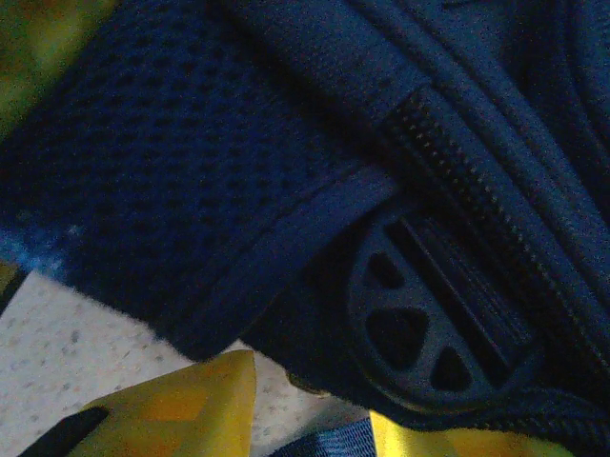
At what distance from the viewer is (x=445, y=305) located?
57 mm

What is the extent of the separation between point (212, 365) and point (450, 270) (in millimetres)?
55

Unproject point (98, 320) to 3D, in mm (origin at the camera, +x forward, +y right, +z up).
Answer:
(159, -89, -38)

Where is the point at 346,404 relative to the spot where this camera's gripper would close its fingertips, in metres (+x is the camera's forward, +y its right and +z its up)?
(0.055, 0.015, -0.034)

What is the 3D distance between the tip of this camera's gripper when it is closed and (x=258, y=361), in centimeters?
6.7

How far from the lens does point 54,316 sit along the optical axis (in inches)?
6.26

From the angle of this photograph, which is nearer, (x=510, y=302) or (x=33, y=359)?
(x=510, y=302)

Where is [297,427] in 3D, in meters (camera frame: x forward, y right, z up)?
(0.146, -0.003, -0.077)

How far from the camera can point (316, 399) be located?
0.15 meters

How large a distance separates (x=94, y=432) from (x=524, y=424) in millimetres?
66

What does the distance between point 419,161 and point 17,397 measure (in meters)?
0.18

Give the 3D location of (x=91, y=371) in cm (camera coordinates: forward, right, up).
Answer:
(15.3, -8.9, -5.8)

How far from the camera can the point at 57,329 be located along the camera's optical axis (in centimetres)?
15.8

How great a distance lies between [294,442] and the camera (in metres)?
0.14

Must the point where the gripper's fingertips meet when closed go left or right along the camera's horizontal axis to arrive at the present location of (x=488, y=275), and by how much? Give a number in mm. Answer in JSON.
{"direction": "right", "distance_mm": 28}

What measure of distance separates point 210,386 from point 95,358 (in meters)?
0.11

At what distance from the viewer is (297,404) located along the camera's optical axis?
14.8cm

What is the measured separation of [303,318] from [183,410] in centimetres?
3.7

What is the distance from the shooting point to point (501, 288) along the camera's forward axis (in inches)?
2.32

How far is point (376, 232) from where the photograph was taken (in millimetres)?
57

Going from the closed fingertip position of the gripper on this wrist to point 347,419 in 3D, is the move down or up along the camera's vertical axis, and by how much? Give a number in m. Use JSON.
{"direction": "down", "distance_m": 0.039}

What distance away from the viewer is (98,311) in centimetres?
16.0

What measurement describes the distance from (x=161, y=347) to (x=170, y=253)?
12.1 centimetres

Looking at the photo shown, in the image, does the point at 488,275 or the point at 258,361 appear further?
the point at 258,361

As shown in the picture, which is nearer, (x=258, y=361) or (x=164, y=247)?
(x=164, y=247)
